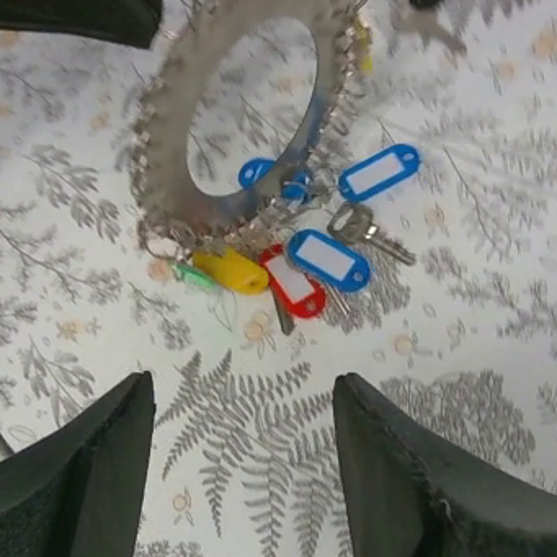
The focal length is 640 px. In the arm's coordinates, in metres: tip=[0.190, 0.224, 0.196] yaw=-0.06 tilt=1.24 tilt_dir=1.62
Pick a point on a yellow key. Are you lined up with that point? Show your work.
Yellow key: at (232, 270)
Where the gripper would land if lowered vertically: (365, 468)
Error right in the picture ≈ -0.060 m
Error up in the picture ≈ 0.102 m
Picture right, in the arm's axes = (cos(yaw), sin(yaw)) = (cos(-0.06), sin(-0.06)) = (0.998, -0.060)
Picture up, in the arm's axes = (-sin(yaw), cos(yaw)) = (0.060, 0.998)
Move = error right · picture right + error up · picture up = -0.060 · (0.998, -0.060) + 0.102 · (0.060, 0.998) = (-0.054, 0.105) m
New position = tip + move = (0.190, 0.224) + (-0.054, 0.105) = (0.136, 0.329) m
Distance to move = √((-0.054)² + 0.105²) = 0.118 m
Lined up (within 0.02 m)? 0.118 ≥ 0.02, so no
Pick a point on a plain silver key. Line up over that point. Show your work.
Plain silver key: at (352, 224)
Where the gripper would land if lowered vertically: (365, 468)
Error right in the picture ≈ 0.002 m
Error up in the picture ≈ 0.131 m
Picture right, in the arm's axes = (cos(yaw), sin(yaw)) = (cos(-0.06), sin(-0.06)) = (0.998, -0.060)
Picture up, in the arm's axes = (-sin(yaw), cos(yaw)) = (0.060, 0.998)
Move = error right · picture right + error up · picture up = 0.002 · (0.998, -0.060) + 0.131 · (0.060, 0.998) = (0.010, 0.131) m
New position = tip + move = (0.190, 0.224) + (0.010, 0.131) = (0.200, 0.355) m
Distance to move = √(0.010² + 0.131²) = 0.131 m
Lined up to begin with (within 0.02 m)? 0.131 ≥ 0.02, so no
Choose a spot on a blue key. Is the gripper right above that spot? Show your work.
Blue key: at (396, 164)
Where the gripper would land if lowered vertically: (365, 468)
Error right in the picture ≈ 0.028 m
Error up in the picture ≈ 0.160 m
Picture right, in the arm's axes = (cos(yaw), sin(yaw)) = (cos(-0.06), sin(-0.06)) = (0.998, -0.060)
Picture up, in the arm's axes = (-sin(yaw), cos(yaw)) = (0.060, 0.998)
Move = error right · picture right + error up · picture up = 0.028 · (0.998, -0.060) + 0.160 · (0.060, 0.998) = (0.038, 0.158) m
New position = tip + move = (0.190, 0.224) + (0.038, 0.158) = (0.228, 0.382) m
Distance to move = √(0.038² + 0.158²) = 0.163 m
Lined up (within 0.02 m)? 0.163 ≥ 0.02, so no
